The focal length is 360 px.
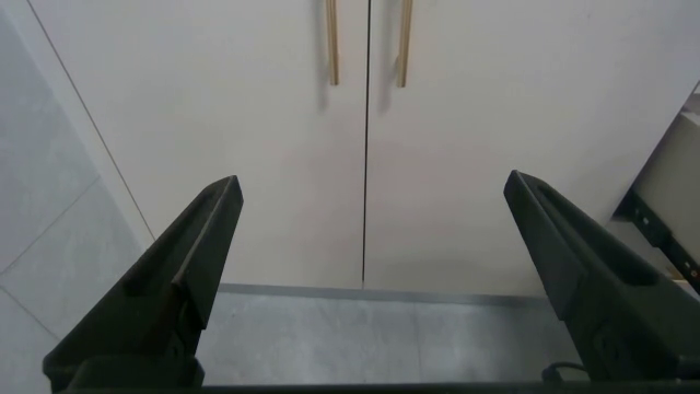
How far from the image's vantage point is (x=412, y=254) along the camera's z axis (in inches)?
26.11

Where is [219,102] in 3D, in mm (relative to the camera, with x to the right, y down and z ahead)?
(-175, -135, 476)

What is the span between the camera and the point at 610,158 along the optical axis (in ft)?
1.669

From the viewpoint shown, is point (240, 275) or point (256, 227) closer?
point (256, 227)

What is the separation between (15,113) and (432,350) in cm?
79.4

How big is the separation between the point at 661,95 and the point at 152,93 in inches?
26.22

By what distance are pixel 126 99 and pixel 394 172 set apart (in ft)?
1.283

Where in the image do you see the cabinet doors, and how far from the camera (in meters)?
[366, 130], 0.497 meters

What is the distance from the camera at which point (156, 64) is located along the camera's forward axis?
444 mm

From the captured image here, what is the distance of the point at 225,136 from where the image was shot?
51.0 centimetres

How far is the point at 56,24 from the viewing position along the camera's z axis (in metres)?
0.418

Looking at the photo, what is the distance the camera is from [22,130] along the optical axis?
0.444 m

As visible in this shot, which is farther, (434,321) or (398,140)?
(434,321)

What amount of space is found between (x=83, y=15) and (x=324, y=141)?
0.324 m

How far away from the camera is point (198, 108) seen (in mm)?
483

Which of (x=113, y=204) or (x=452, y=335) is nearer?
(x=113, y=204)

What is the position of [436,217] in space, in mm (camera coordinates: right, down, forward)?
(148, 25, 598)

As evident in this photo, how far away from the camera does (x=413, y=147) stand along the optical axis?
0.510m
